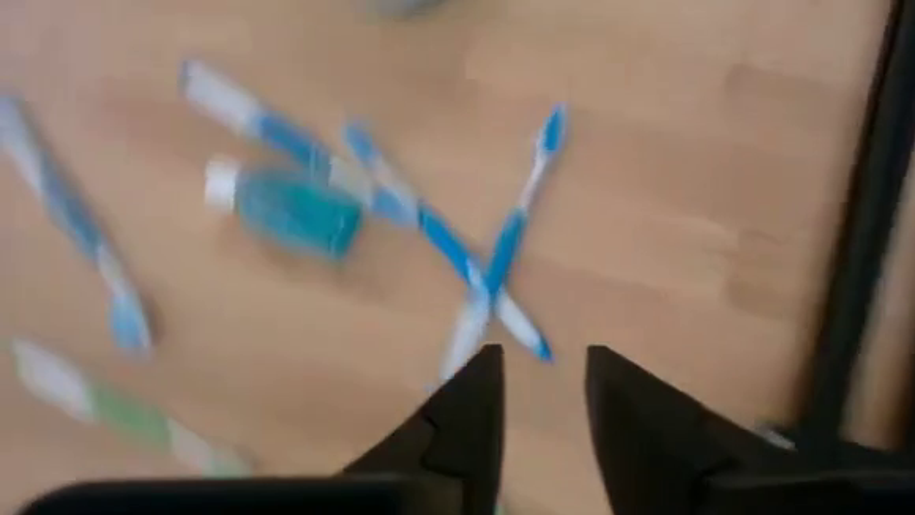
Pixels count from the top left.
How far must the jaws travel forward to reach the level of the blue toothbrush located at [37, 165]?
Approx. 240 mm
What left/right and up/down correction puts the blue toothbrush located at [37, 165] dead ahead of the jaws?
Left 314 mm and up 9 mm
